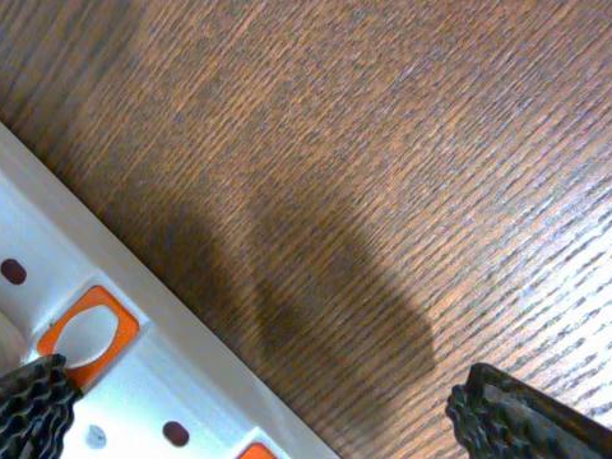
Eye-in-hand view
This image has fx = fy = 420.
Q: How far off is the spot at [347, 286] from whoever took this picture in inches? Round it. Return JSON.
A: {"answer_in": 4}
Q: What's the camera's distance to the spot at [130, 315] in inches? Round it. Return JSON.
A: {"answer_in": 4}
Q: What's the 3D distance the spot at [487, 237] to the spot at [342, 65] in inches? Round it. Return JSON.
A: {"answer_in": 2}
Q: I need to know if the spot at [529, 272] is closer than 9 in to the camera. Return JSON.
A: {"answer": true}
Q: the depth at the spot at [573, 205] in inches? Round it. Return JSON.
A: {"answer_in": 4}
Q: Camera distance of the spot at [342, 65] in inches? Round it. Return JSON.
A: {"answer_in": 4}
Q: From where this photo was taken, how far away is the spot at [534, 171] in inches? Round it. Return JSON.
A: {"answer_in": 4}
